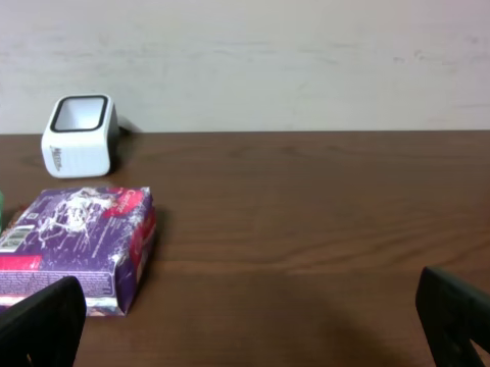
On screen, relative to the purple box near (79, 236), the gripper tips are lower.
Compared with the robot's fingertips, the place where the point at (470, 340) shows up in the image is lower.
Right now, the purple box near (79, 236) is 23 cm from the gripper tips.
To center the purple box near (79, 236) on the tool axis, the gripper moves 14 cm to the left and 8 cm down.
